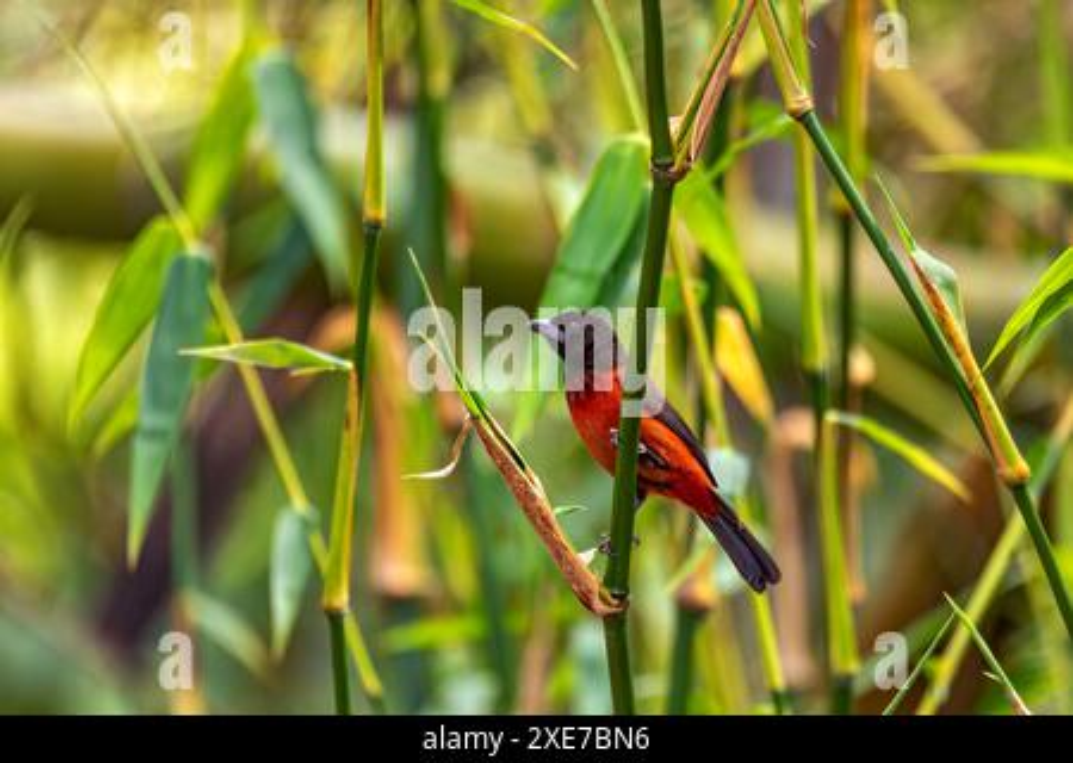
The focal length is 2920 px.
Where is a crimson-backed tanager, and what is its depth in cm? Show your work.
Position in the image: (659, 437)
Edge pixels: (549, 320), (768, 582)
Apparent span = √((768 − 549)² + (582 − 320)²) = 341 px
Physical span ≈ 15.2 cm
Depth = focal length × physical span ÷ apparent span = 2920 × 15.2 ÷ 341 = 130.2 cm
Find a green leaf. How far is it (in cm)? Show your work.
Position in the image: (165, 387)
Edge pixels: (129, 563), (194, 256)
Apparent span = √((194 − 129)² + (563 − 256)²) = 314 px
Physical span ≈ 14.1 cm
Depth = focal length × physical span ÷ apparent span = 2920 × 14.1 ÷ 314 = 131.1 cm
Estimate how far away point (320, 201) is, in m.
1.536
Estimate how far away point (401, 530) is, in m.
1.657
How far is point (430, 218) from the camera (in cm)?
149.5
